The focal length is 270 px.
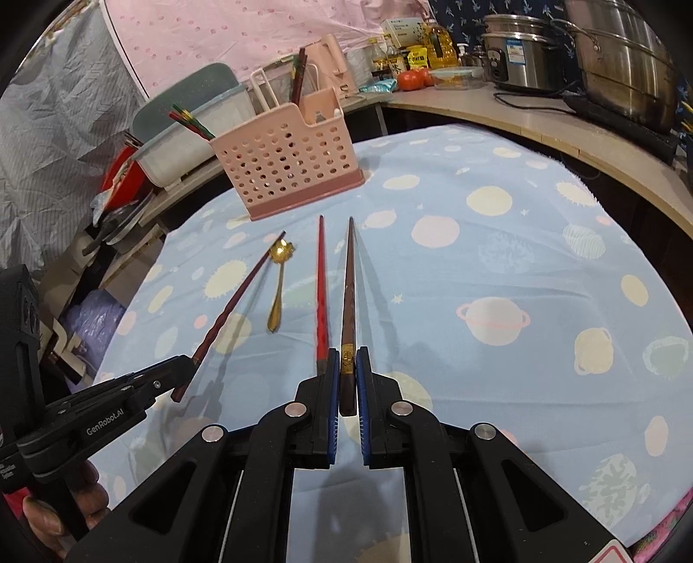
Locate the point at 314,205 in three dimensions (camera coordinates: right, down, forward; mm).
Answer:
(-46, -118, 354)

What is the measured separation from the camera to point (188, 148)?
0.594 meters

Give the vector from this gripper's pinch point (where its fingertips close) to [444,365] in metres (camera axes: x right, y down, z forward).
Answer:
(0.059, 0.010, 0.027)

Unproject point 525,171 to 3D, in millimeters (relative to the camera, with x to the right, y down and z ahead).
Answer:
(235, -160, 274)

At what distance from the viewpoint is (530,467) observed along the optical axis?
4.7 centimetres

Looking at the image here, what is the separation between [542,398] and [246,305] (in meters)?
0.260

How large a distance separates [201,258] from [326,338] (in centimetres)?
28.0

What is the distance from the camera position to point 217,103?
539mm

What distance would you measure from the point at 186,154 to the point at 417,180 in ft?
2.229

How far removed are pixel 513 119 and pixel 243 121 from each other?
0.685 m

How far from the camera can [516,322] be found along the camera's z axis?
0.157 m

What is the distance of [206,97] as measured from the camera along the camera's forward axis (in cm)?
65.3

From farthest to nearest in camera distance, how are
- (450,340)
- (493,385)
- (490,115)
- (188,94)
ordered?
(188,94) → (490,115) → (450,340) → (493,385)

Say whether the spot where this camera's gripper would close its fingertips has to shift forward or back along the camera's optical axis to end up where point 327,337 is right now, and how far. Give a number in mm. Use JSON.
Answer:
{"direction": "forward", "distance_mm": 68}

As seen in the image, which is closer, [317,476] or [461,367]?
[317,476]

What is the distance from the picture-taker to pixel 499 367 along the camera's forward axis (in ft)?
0.467

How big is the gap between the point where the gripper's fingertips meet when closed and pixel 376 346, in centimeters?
5.5

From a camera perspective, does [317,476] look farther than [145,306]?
No

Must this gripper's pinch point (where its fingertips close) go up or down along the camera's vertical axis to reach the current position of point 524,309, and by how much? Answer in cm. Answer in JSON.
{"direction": "up", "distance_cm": 2.4}

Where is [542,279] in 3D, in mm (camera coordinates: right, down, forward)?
(152, -10, 170)

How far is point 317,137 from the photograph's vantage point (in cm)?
30.5

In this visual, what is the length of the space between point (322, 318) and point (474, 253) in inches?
5.45

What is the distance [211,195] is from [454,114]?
65.6 cm

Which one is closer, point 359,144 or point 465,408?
point 465,408

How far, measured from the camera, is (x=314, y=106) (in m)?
0.318

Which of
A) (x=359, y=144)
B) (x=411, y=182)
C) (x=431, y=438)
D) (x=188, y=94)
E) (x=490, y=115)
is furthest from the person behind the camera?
(x=188, y=94)

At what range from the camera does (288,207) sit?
370 millimetres
